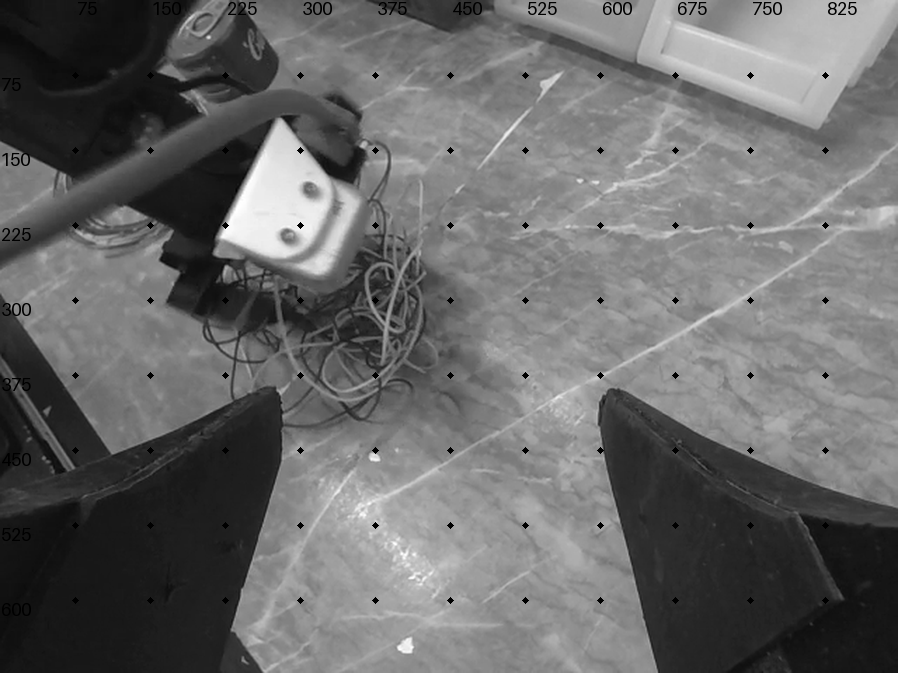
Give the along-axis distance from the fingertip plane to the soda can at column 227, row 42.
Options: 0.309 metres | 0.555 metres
0.309 metres
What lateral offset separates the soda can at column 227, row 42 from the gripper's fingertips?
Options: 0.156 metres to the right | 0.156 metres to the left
0.156 metres to the left
